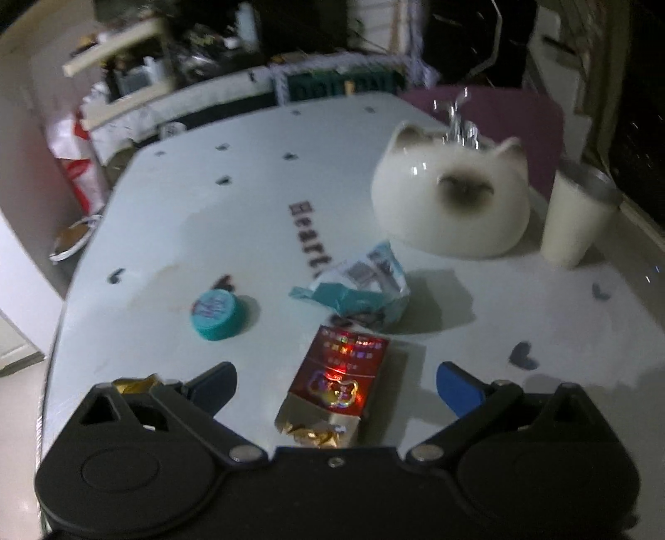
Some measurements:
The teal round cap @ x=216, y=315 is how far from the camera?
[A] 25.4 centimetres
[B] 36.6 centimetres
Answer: A
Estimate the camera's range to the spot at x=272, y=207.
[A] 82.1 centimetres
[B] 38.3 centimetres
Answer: B
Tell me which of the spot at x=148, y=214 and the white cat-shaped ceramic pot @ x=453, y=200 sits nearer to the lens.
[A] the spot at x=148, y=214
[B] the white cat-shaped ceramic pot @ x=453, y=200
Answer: B
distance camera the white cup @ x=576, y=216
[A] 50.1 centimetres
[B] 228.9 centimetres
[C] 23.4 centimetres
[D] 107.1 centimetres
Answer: C
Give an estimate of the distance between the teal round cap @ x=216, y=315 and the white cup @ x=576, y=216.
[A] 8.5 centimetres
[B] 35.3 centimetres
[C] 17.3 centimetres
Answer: B
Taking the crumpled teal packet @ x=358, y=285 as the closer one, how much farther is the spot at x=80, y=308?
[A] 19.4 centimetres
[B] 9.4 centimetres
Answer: B
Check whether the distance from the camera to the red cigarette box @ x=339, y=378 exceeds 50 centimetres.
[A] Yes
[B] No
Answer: B
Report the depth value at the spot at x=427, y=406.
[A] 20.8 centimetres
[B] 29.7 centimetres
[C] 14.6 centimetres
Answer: A
